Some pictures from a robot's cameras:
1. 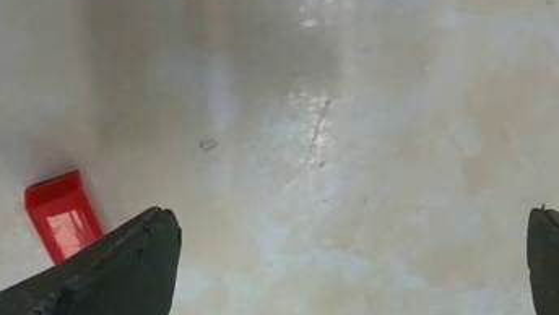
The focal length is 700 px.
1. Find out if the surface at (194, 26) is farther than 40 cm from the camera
Nope.
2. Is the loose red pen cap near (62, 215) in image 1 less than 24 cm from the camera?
Yep.
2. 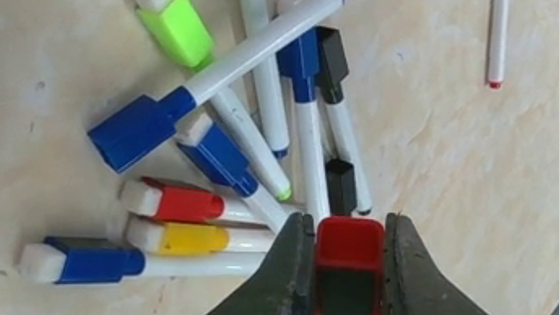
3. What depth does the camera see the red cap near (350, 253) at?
Roughly 13 cm.
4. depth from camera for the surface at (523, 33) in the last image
The camera is 45 cm from the surface at (523, 33) in the last image.
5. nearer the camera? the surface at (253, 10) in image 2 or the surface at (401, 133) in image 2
That would be the surface at (253, 10) in image 2.
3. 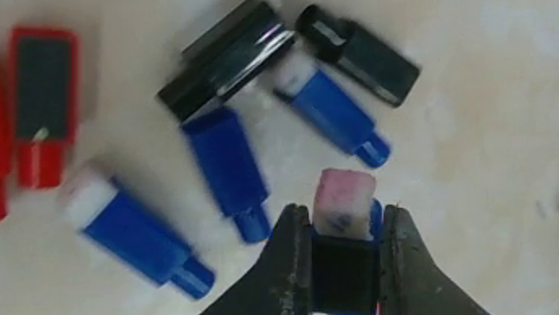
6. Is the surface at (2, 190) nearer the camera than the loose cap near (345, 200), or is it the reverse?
The closer one is the loose cap near (345, 200).
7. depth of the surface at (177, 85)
Roughly 16 cm.
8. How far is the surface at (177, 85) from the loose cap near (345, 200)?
Roughly 6 cm.
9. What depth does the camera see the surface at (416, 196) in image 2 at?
The depth is 40 cm.
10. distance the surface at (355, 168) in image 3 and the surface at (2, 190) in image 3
Roughly 9 cm in a straight line.
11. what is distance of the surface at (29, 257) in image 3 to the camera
It's about 17 cm away.
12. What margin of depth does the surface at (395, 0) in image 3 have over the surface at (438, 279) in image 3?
Looks like 8 cm.
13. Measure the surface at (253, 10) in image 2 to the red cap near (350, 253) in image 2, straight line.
I get 14 cm.
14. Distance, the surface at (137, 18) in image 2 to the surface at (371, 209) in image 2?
Estimated: 17 cm.
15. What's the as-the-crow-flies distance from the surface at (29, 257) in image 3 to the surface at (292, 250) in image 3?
Approximately 8 cm.
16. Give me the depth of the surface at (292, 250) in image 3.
The camera is 12 cm from the surface at (292, 250) in image 3.
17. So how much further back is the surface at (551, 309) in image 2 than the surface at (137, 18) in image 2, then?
by 44 cm
